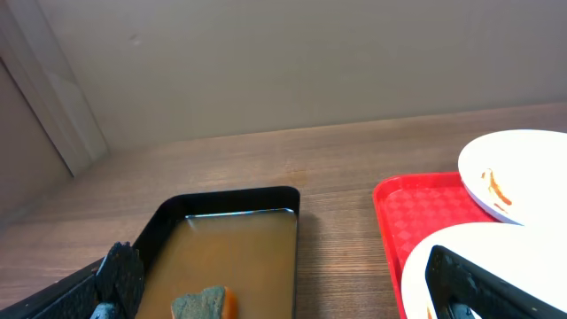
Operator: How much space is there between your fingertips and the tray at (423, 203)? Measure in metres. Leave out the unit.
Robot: 0.314
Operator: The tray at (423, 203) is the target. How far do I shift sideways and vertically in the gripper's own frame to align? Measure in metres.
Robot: right: 0.174, down: 0.132
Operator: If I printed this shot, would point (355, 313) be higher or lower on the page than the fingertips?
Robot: lower
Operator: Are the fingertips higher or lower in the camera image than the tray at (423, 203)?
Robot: lower
